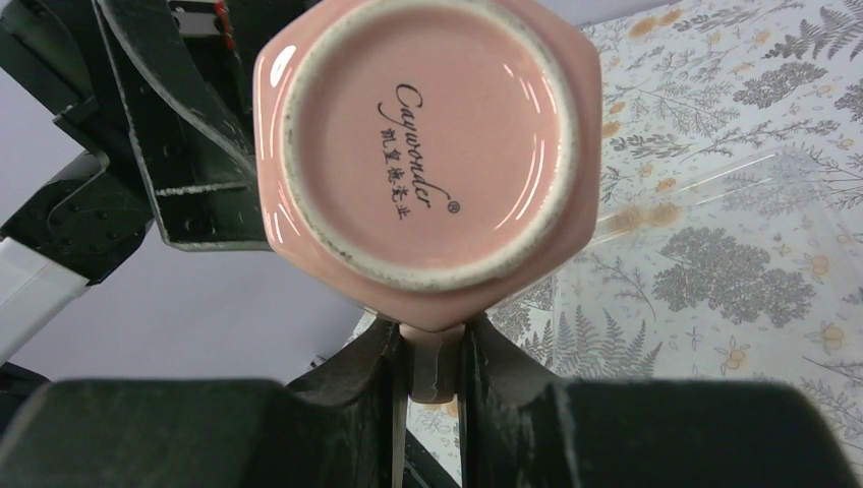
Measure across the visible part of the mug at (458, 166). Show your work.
Real size ≈ 6.7 cm
Endpoints: (257, 166), (598, 166)
Size in pixels = 598 - 257 = 341 px
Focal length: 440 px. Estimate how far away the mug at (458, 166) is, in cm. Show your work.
Distance from the camera = focal length · real size / size in pixels = 440 · 6.7 / 341 = 8.6 cm
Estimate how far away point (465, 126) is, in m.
0.086
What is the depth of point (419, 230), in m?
0.085
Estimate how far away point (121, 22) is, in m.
0.151
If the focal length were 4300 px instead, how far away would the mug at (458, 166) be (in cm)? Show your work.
Distance from the camera = focal length · real size / size in pixels = 4300 · 6.7 / 341 = 84.5 cm
